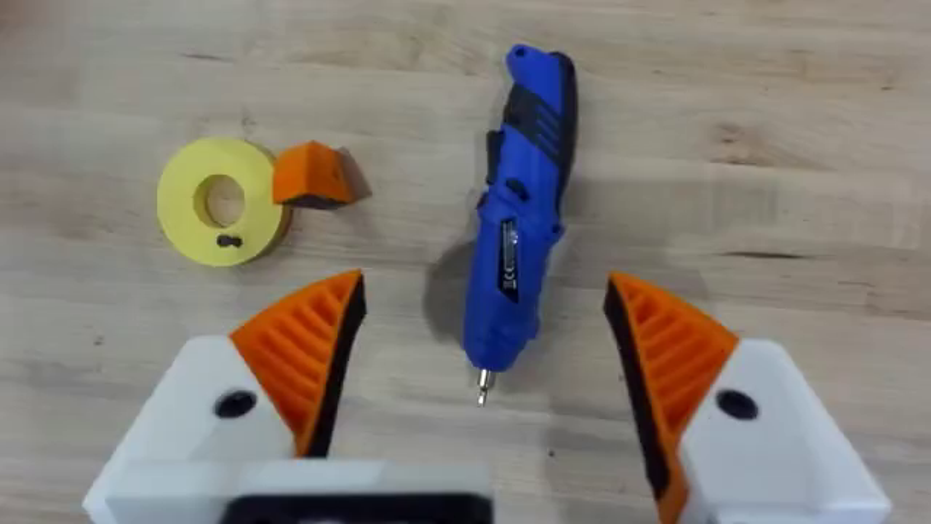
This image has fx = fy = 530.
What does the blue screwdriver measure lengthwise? Approx. 0.199 meters.
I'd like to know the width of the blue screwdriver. Approx. 0.055 meters.
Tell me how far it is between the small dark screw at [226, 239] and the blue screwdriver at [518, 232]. Approx. 0.197 meters.
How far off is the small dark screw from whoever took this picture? Approx. 0.358 meters.
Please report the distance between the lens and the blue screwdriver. Approx. 0.324 meters.
